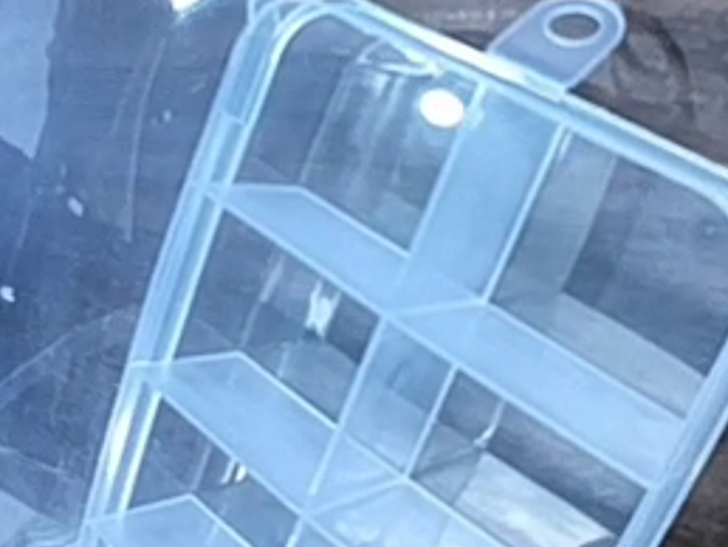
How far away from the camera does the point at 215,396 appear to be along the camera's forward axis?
0.402 feet

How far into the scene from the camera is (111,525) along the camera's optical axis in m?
0.134

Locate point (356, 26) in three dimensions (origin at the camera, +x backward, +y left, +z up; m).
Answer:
(-0.116, 0.001, 0.030)

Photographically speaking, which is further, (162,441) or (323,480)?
(162,441)

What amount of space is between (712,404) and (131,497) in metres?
0.085

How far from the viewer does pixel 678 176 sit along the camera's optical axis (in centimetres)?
9.4

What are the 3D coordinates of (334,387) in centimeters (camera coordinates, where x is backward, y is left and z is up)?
(-11.8, 0.4, -1.4)

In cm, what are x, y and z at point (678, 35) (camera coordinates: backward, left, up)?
(-9.5, -3.3, 2.5)

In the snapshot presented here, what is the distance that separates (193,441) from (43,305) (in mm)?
43

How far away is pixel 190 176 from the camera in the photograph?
0.127 metres

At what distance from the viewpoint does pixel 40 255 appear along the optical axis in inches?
6.26

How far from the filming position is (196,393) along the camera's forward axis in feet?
0.404

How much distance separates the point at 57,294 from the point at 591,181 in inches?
3.78

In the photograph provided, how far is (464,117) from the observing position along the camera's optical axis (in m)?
0.107

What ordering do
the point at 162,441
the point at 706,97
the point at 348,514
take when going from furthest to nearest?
the point at 162,441
the point at 348,514
the point at 706,97

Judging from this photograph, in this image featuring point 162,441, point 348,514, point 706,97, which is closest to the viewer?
point 706,97

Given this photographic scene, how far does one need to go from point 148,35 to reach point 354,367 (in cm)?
6.3

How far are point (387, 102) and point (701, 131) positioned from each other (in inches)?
1.46

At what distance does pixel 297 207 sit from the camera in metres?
0.117

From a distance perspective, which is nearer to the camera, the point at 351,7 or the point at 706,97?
the point at 706,97

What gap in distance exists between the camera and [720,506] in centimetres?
9.4

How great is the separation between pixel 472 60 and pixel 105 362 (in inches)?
3.11
